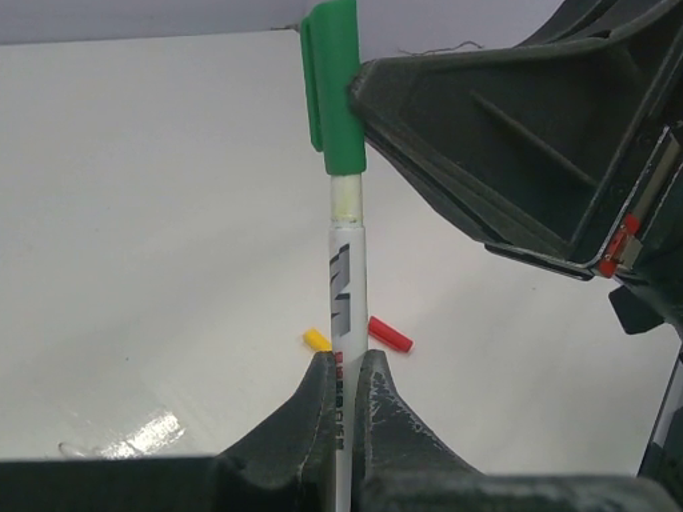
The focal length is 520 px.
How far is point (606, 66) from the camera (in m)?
0.154
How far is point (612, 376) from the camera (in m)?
0.521
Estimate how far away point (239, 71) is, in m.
0.649
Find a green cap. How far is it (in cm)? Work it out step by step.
Position in the image: (328, 30)
Endpoints: (326, 1), (339, 174)
Span in the image = sqrt((339 - 326)**2 + (174 - 1)**2) = 173 px
Real span ~ 4.1 cm
Depth = focal length * real span / span in the image = 520 * 4.1 / 173 = 12.3 cm
